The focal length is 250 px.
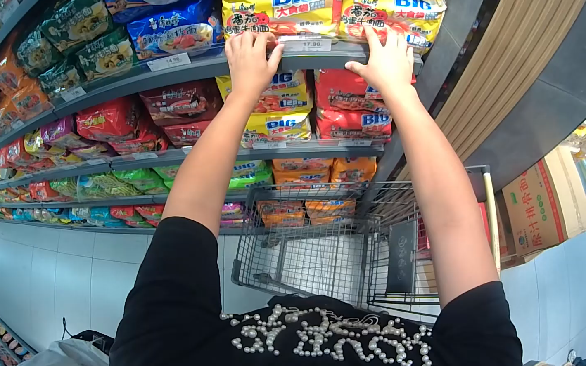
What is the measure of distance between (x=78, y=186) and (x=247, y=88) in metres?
1.266

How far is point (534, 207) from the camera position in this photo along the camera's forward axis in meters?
0.732

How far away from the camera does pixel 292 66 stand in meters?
0.514

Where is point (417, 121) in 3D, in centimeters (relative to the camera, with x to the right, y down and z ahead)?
(17.9, -9.1, 32.9)

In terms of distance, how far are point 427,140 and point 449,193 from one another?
0.082 meters

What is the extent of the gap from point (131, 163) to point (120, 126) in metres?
0.317

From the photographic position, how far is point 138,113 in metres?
0.651

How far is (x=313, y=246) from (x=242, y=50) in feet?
3.093

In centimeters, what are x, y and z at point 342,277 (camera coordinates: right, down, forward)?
(21.9, 42.1, 106.4)

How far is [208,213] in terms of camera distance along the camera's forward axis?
1.004 ft

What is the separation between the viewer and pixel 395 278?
851mm

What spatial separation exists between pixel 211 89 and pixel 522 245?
1.401 meters

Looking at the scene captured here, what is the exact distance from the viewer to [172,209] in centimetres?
28.9

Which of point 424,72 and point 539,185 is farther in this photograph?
point 539,185

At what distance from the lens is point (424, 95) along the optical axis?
21.52 inches

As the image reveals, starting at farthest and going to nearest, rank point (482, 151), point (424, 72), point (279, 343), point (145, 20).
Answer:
point (482, 151)
point (424, 72)
point (145, 20)
point (279, 343)

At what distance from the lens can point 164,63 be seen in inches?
17.62

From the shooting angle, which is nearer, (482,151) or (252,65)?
(252,65)

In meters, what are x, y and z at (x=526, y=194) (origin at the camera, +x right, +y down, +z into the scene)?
(1.055, 0.040, 0.784)

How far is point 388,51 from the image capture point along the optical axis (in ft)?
1.274

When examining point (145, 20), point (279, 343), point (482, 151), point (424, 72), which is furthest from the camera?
point (482, 151)

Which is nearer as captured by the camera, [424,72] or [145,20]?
[145,20]

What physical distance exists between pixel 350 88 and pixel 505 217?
1142 millimetres
